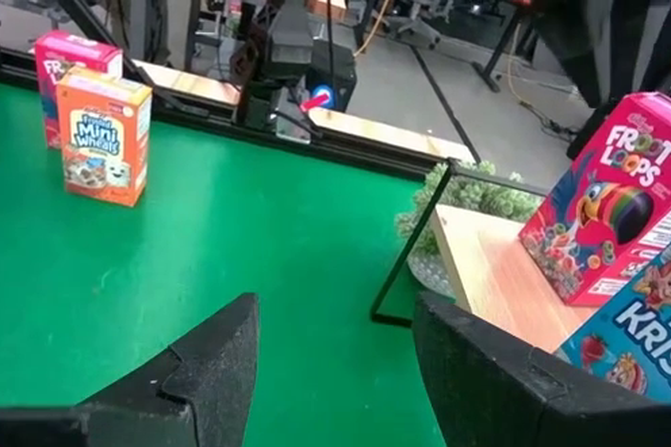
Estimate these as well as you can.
Prompt: fingertips to the pink-red box at (612,190), forward component along the tool axis only? I need it in mm. No need to be exact. Leave out the unit.
Response: 176

Prompt: The gripper must shift which way to line up with the pink-red box at (612,190), left or right?
Response: right

